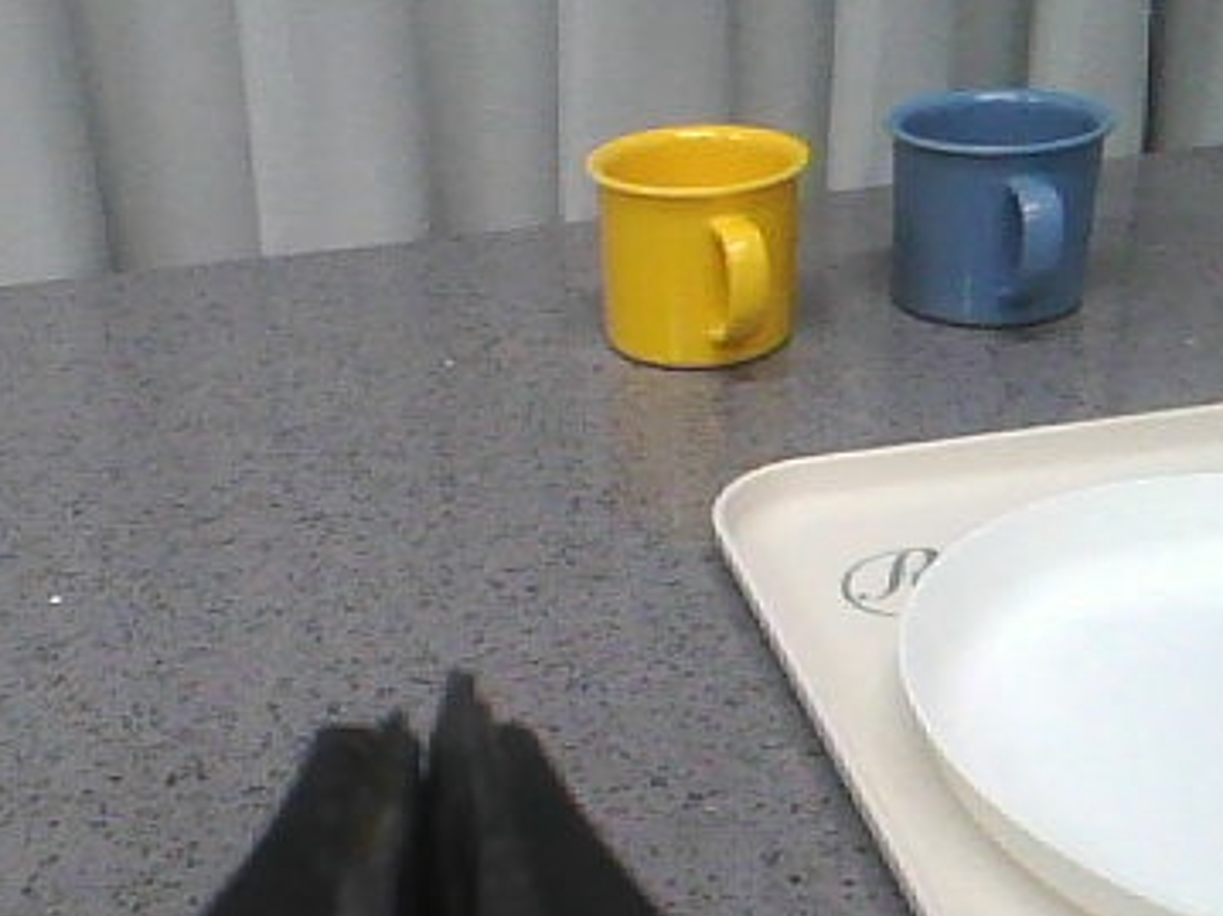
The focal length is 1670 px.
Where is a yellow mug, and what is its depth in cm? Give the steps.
Location: (696, 199)
Endpoints: (601, 246), (795, 246)
Size in the image = 795 − 601 = 194 px
Physical size ≈ 6.6 cm
Depth = focal length × physical size / size in the image = 1670 × 6.6 / 194 = 56.8 cm
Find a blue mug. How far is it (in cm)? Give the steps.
Location: (993, 165)
Endpoints: (894, 207), (1091, 207)
Size in the image = 1091 − 894 = 197 px
Physical size ≈ 6.6 cm
Depth = focal length × physical size / size in the image = 1670 × 6.6 / 197 = 55.9 cm
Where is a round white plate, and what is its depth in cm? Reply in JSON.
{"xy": [1221, 696], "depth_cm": 38.6}
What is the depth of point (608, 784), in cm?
38.0
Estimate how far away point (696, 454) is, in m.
0.525
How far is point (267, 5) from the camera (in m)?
0.685
